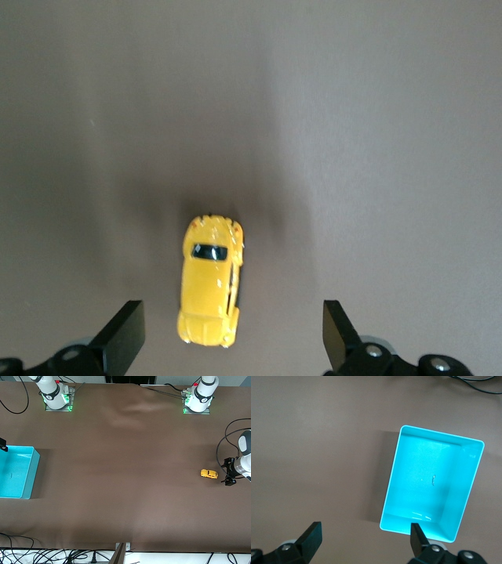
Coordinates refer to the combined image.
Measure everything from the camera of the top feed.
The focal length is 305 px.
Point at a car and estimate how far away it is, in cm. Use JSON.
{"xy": [210, 283], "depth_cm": 21.4}
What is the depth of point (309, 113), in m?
0.226
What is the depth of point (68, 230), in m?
0.252
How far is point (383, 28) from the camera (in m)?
0.214
